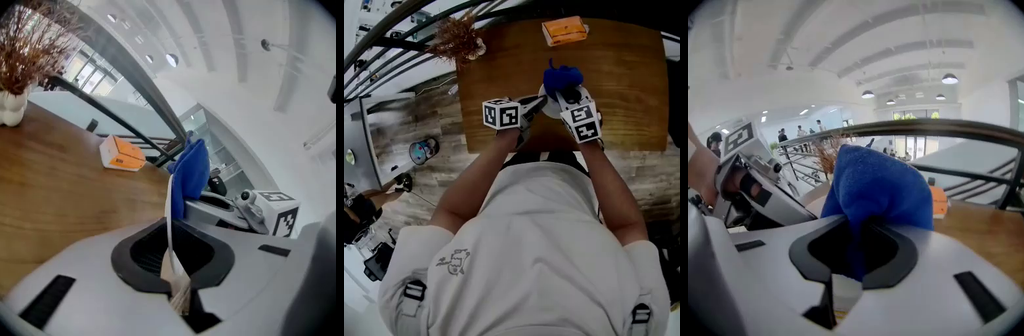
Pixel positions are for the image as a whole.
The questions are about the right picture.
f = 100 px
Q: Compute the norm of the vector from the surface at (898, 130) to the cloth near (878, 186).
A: approximately 1.4 ft
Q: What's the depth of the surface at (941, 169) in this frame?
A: approximately 1.3 ft
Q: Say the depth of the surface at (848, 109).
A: approximately 18.8 ft
